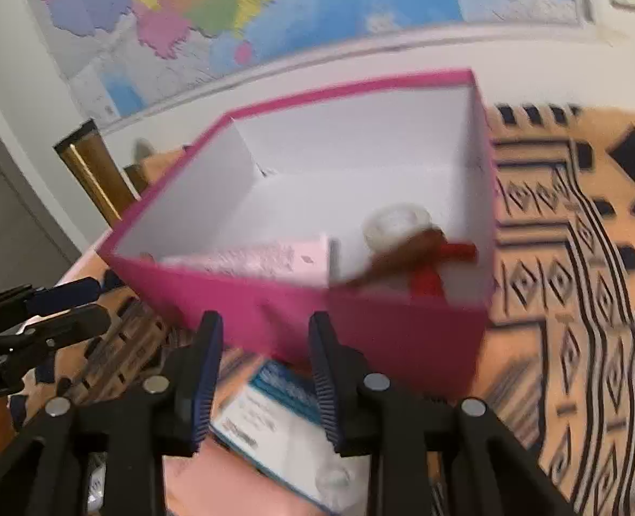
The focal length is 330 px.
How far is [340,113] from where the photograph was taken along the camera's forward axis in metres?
0.322

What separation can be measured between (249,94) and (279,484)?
0.441m

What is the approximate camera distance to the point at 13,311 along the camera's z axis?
0.157 meters

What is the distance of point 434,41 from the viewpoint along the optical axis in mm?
271

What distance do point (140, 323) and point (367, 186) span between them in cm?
28.6

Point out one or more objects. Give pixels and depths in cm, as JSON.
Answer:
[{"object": "pink tube", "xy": [235, 503], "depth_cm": 15.1}, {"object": "white-blue carton", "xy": [278, 417], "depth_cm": 18.8}, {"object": "box", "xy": [385, 337], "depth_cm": 14.5}]

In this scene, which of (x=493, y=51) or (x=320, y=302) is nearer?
(x=320, y=302)

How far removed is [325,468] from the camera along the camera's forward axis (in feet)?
0.509

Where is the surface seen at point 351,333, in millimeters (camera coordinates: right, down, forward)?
(17, 36, 154)

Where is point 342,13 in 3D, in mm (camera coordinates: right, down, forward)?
(37, -257, 283)

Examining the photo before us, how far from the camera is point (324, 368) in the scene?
9.2cm

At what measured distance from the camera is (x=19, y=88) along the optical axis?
604 mm

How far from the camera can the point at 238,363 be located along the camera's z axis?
248 mm

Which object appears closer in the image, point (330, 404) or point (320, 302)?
point (330, 404)

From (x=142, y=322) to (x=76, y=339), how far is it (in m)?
0.178

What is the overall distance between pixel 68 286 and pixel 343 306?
18.7cm

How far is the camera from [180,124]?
1.635 ft

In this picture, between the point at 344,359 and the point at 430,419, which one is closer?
the point at 430,419
